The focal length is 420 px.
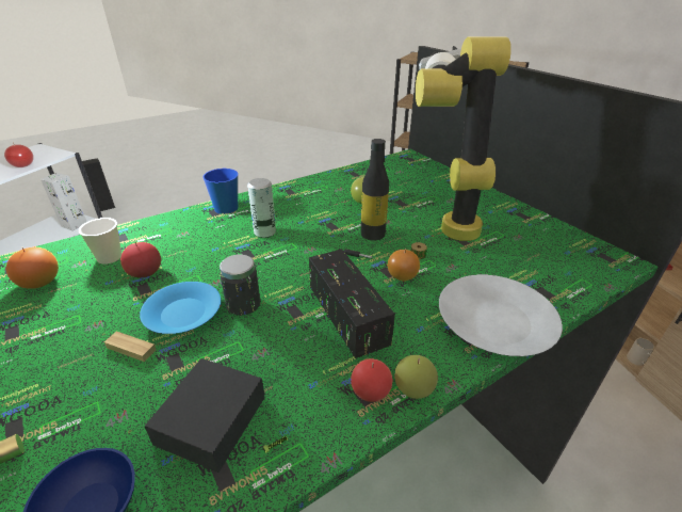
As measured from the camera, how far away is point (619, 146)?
2.982 ft

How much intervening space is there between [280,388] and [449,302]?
350 mm

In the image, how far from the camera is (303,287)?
85.4cm

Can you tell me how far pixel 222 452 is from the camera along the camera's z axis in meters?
0.543

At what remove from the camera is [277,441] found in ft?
1.889

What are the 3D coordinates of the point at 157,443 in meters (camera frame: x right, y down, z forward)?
(-0.247, 0.251, 0.566)

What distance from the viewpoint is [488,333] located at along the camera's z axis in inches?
29.42

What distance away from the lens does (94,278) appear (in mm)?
873

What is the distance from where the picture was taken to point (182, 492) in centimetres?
52.6

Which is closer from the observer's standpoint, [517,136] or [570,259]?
[570,259]

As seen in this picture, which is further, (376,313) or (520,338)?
(520,338)

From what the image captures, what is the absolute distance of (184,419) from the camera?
1.827ft

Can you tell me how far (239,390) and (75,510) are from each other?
0.227m

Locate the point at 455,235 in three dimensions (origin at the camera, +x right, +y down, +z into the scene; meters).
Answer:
(0.269, -0.049, 0.991)

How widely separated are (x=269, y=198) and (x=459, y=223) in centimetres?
44.7

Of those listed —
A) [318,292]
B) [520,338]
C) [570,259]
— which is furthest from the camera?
[570,259]

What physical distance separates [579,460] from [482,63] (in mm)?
1431

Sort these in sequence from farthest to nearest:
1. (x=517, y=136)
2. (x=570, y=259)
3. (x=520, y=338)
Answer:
(x=517, y=136) > (x=570, y=259) > (x=520, y=338)

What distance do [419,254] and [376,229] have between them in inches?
4.67

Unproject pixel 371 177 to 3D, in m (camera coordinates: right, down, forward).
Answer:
(0.066, -0.170, 0.915)

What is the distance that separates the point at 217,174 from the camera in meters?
1.101

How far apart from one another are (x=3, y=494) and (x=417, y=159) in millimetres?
1266
